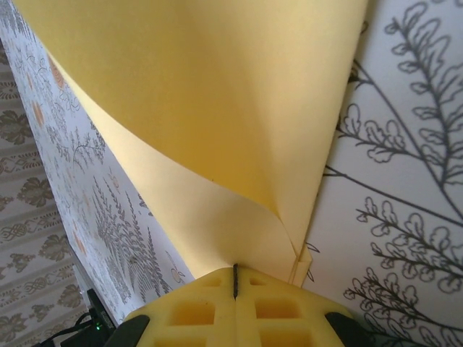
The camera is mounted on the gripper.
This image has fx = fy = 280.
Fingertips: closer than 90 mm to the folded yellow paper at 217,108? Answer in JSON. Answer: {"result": true}
